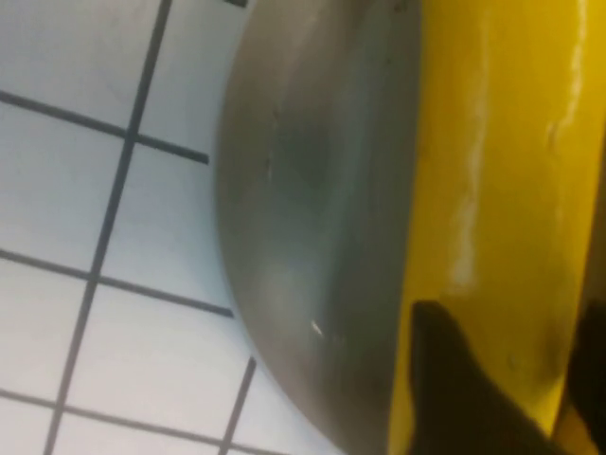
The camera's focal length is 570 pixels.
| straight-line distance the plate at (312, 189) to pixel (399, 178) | 0.9 in |
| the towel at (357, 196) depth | not found |
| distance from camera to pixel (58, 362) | 6.4 in |
